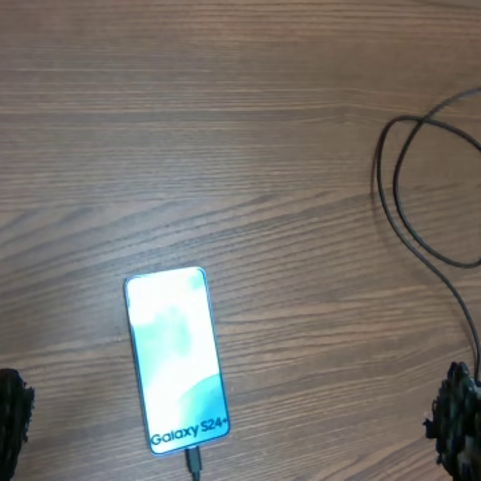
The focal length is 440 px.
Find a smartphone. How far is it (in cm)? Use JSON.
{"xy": [179, 378], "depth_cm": 39.6}
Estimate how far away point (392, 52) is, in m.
0.560
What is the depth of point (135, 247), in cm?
41.0
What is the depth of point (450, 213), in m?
0.549
